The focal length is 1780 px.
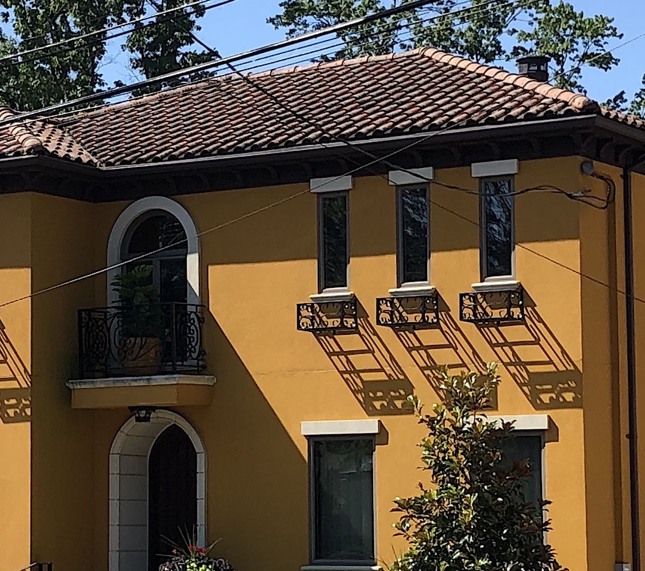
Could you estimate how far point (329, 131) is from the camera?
2384 cm

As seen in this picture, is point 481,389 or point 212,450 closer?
point 481,389

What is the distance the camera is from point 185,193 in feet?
82.5

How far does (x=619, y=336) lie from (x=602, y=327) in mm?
372

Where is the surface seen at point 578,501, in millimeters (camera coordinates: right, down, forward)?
(3138, 2649, 21779)

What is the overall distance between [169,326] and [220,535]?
303 centimetres

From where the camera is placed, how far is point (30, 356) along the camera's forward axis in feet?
80.7

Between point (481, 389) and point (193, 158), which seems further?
point (193, 158)

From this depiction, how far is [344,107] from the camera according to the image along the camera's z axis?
2481 cm

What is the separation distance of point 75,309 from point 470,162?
20.6 feet

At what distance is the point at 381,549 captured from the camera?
23.0m

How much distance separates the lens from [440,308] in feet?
75.7

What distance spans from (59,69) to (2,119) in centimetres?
1816

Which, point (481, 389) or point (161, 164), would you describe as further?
point (161, 164)

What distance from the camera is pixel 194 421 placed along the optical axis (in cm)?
2471

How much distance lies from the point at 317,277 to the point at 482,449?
17.2ft

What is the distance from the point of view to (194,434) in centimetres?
2470

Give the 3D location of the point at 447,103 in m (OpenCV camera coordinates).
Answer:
(1.65, -2.40, 23.65)

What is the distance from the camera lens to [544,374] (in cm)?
2230

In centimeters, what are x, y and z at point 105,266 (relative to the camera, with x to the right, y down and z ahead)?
(-314, -28, 2564)

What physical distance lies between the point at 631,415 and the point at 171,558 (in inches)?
256
